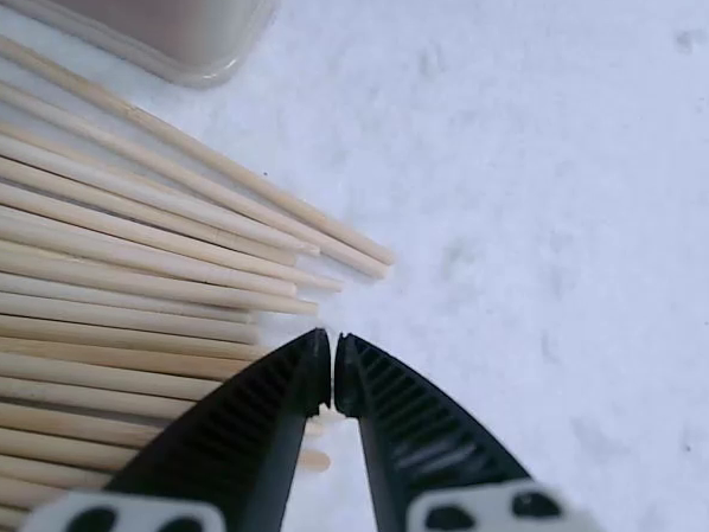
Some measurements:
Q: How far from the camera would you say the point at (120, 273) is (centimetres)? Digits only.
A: 16.8
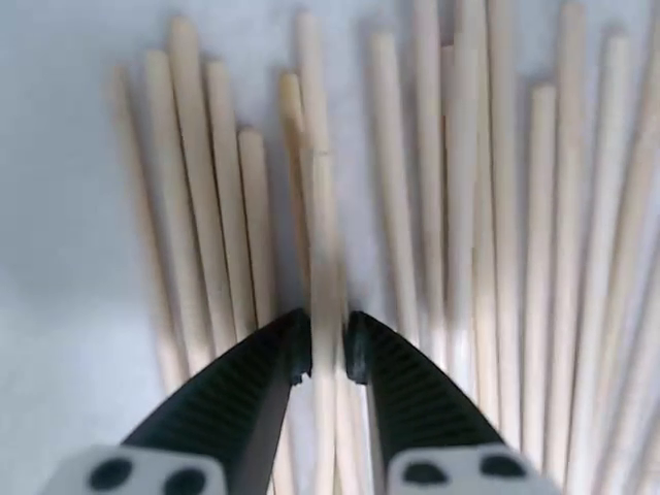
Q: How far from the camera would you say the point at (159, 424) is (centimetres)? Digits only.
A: 8.7
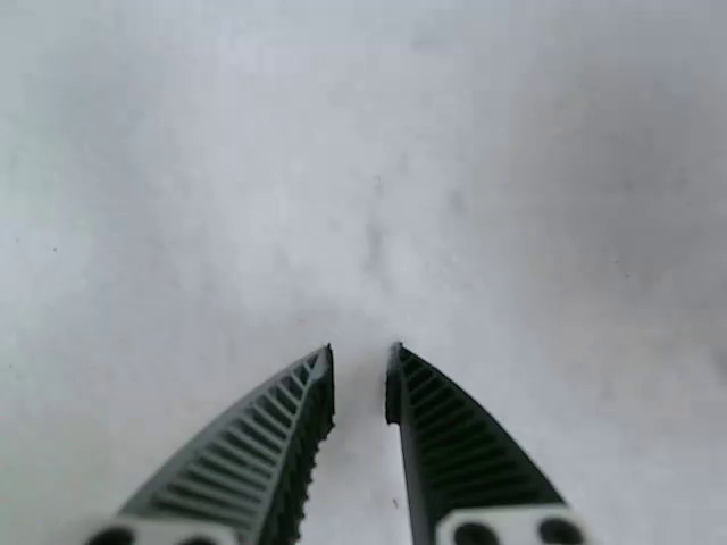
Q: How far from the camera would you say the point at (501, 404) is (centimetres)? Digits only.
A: 14.6
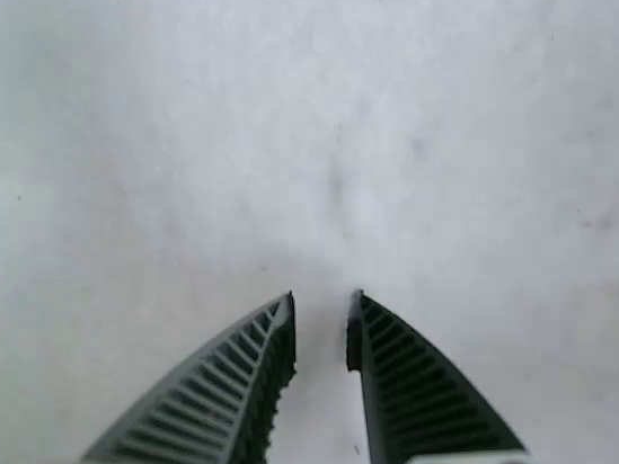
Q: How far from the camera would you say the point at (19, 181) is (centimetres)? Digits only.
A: 15.4
